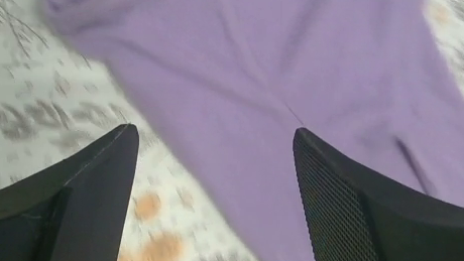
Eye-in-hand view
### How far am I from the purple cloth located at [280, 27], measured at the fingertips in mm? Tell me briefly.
Approximately 165 mm.

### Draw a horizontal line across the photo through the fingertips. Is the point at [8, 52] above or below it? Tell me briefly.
In the photo, the point at [8, 52] is above the fingertips.

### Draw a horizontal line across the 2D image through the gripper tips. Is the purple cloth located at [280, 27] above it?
Yes.

